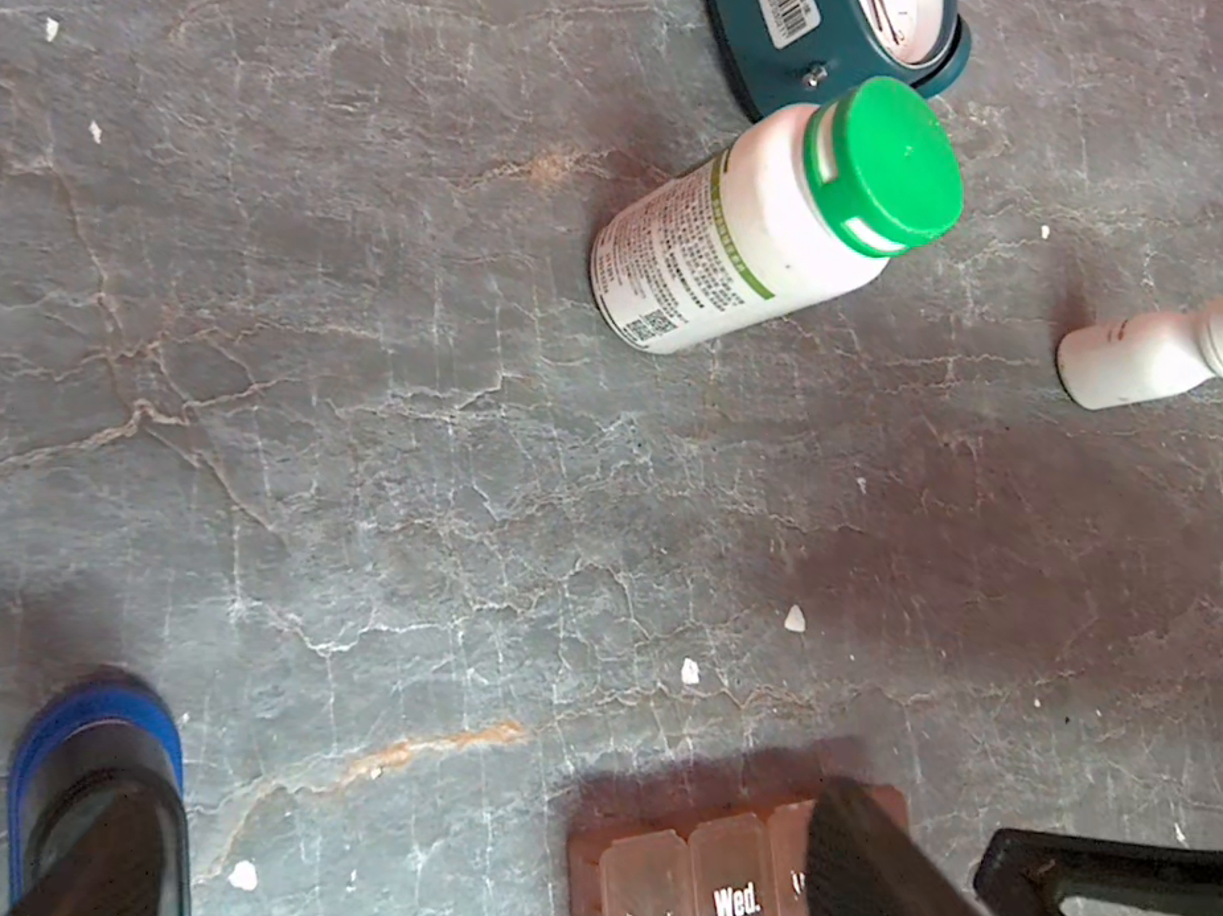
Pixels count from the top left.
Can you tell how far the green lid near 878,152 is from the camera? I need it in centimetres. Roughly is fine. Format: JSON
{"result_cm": 22}
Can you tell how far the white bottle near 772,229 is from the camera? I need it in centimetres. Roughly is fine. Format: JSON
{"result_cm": 23}
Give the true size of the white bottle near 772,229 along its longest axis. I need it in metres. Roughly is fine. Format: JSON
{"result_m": 0.11}
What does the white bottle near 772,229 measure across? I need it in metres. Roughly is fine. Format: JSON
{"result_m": 0.05}
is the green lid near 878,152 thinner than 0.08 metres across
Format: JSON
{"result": true}
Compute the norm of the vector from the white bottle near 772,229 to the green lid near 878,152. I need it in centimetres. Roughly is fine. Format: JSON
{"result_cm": 3}
